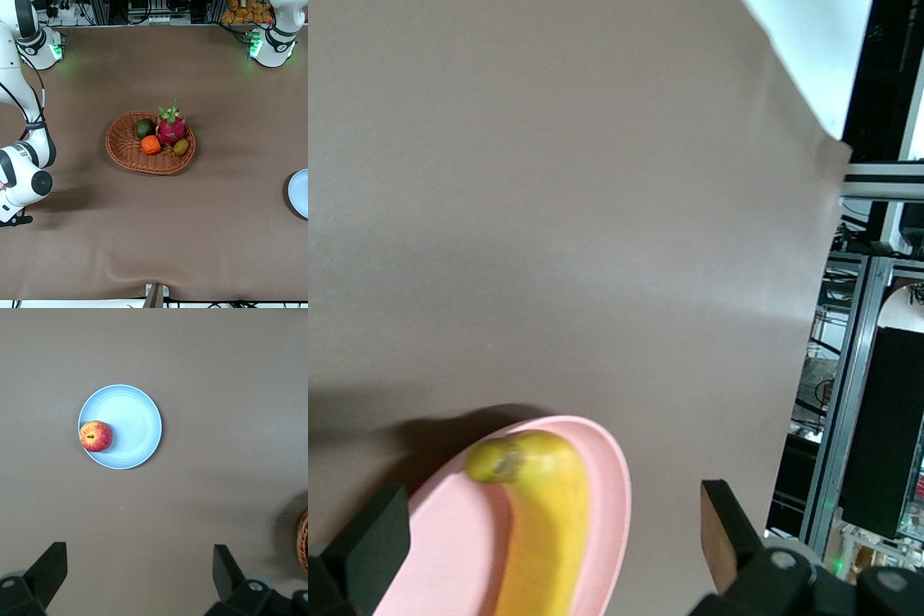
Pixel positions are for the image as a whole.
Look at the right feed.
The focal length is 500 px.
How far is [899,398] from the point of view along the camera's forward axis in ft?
4.122

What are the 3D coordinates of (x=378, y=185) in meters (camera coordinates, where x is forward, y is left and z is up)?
(0.182, 0.090, 0.046)

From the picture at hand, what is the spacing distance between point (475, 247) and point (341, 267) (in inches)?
2.40

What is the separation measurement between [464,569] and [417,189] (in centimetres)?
18.2

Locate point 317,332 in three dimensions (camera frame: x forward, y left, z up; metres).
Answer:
(0.173, 0.108, -0.009)

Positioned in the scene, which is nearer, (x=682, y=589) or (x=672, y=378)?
(x=672, y=378)

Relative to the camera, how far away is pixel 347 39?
0.164 m

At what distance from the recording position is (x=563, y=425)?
267 millimetres

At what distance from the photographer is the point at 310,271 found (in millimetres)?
167

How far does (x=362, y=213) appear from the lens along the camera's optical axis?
0.586ft

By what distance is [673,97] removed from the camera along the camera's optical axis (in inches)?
13.10

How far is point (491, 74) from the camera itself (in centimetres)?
21.4

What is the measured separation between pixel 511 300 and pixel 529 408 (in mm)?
65

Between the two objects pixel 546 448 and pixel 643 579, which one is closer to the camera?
pixel 546 448

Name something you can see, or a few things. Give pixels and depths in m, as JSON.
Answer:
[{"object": "banana", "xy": [548, 526], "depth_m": 0.232}]

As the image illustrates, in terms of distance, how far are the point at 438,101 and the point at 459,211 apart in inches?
1.77

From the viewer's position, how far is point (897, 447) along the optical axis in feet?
4.109

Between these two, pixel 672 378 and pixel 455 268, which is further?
pixel 672 378
